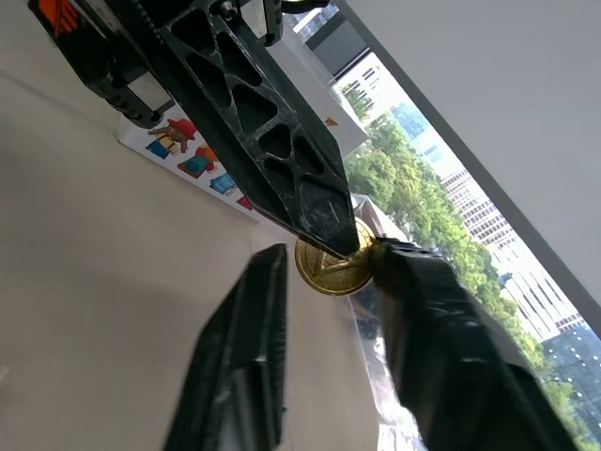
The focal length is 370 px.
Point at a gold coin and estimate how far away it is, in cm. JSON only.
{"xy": [329, 274], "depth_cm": 9.9}
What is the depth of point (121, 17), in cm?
9.3
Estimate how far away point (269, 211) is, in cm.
8.6
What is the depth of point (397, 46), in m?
0.827
